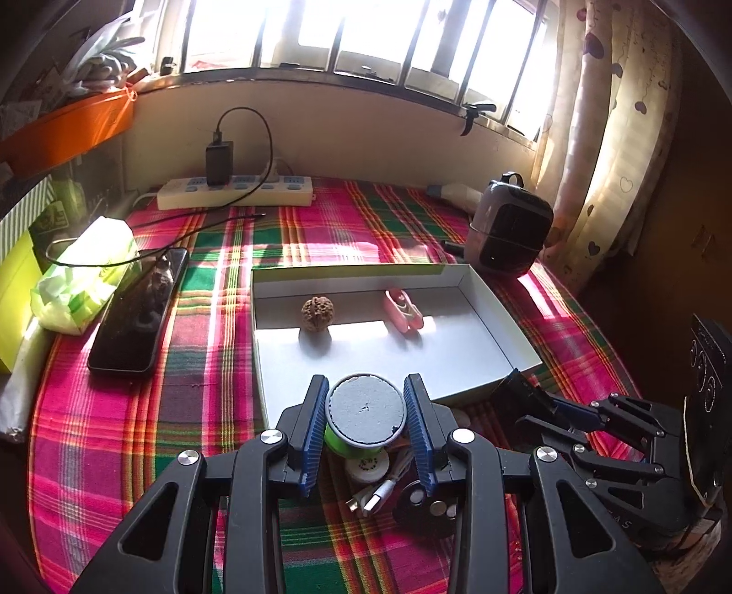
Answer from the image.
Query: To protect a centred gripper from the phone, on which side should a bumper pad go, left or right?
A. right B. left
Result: B
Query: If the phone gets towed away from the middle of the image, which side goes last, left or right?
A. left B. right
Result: B
